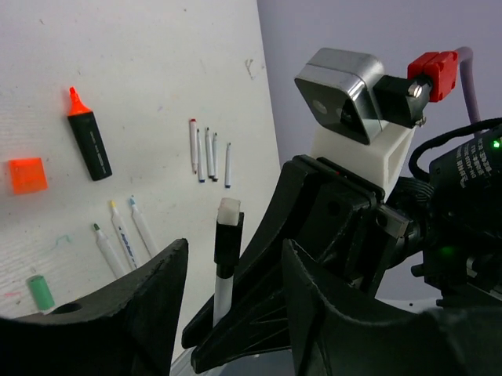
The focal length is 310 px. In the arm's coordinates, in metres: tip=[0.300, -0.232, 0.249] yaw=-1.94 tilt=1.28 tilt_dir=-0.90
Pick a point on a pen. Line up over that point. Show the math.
Pen: pixel (223, 291)
Spot straight below the gripper: (10, 235)
Offset right in the picture ≈ 0.002 m
Offset up in the picture ≈ -0.025 m
Picture right, in the arm's axes = (cos(yaw), sin(yaw)) = (cos(-1.94), sin(-1.94)) = (-0.361, -0.933)
Picture up, in the arm's axes = (-sin(yaw), cos(yaw)) = (0.933, -0.361)
Move = offset right · picture right + offset up · picture up = 0.002 · (-0.361, -0.933) + (-0.025) · (0.933, -0.361) = (-0.024, 0.007) m
New position = tip + move = (0.300, -0.232) + (-0.024, 0.007) = (0.276, -0.225) m
Length of the move = √((-0.024)² + 0.007²) = 0.025 m
Lined up already (within 0.02 m)? 0.025 ≥ 0.02, so no
